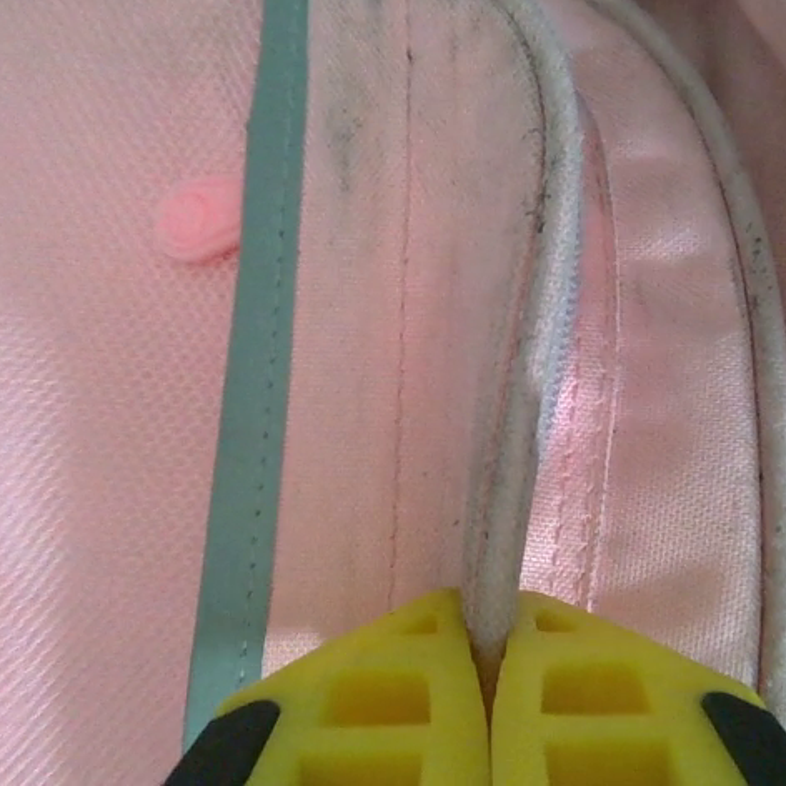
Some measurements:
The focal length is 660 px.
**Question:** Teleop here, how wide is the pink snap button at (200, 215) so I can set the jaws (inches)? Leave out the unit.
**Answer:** 0.5

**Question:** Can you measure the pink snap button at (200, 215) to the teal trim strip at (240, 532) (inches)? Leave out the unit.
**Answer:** 2.0

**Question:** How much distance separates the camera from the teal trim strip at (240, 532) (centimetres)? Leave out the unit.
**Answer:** 9.8

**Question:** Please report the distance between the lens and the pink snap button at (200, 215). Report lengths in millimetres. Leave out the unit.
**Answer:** 105

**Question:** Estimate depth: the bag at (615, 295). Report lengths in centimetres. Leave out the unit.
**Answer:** 10.8

